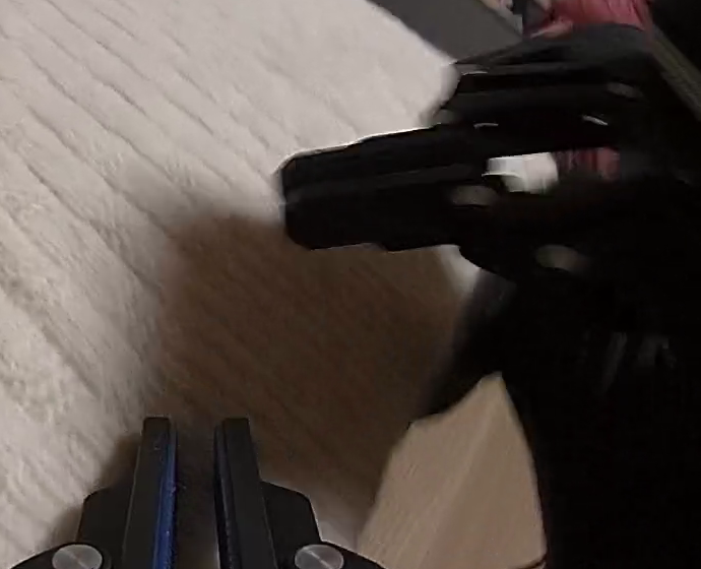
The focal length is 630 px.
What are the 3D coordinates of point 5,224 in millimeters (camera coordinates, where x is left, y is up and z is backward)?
(81, 15, -132)

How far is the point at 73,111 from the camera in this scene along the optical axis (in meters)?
0.173

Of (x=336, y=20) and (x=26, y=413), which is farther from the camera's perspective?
(x=336, y=20)

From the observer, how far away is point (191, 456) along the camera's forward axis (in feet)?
0.410

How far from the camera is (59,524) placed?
99mm

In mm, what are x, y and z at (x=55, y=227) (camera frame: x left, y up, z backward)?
(72, 14, -141)

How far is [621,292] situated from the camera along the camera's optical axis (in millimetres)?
124

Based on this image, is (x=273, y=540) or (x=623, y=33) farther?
(x=623, y=33)

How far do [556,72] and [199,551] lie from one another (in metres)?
0.158

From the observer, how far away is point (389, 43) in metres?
0.377

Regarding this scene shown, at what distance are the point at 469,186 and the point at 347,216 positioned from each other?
31mm

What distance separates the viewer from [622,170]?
5.52 inches

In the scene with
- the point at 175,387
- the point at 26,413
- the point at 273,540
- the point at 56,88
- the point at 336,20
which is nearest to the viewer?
the point at 273,540

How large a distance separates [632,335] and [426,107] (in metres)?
0.228

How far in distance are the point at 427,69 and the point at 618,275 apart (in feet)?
0.937

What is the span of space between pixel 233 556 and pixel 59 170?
118mm

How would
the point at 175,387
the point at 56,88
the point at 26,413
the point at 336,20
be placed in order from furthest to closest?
the point at 336,20
the point at 56,88
the point at 175,387
the point at 26,413

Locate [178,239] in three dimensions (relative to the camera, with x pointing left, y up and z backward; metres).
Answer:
(0.046, 0.012, -0.163)

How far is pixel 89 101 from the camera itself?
0.591 feet

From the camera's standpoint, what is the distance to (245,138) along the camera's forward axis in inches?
8.35

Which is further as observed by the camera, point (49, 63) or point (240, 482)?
point (49, 63)

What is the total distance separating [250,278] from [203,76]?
3.99 inches

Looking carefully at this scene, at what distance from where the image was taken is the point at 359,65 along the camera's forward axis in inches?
12.53
